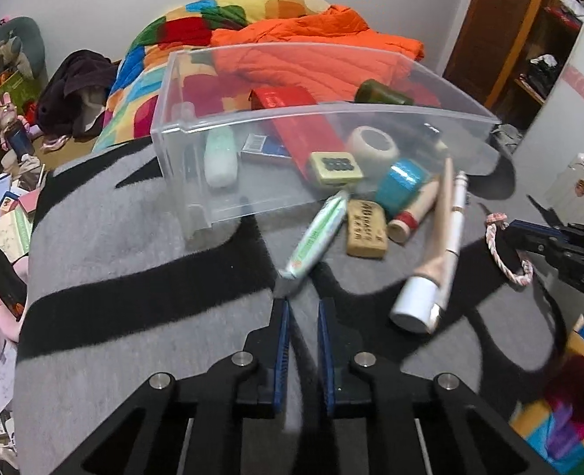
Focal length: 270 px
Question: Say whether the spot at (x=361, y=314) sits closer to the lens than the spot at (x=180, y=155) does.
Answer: nope

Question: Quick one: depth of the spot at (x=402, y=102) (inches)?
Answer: roughly 9.1 in

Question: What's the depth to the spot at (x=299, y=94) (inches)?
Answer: roughly 9.3 in

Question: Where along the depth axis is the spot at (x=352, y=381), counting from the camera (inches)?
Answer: roughly 2.7 in

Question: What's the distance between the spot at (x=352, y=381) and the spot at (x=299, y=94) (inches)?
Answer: roughly 9.7 in

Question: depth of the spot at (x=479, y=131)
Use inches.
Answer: roughly 6.8 in

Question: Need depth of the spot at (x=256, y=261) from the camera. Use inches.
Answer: roughly 6.1 in

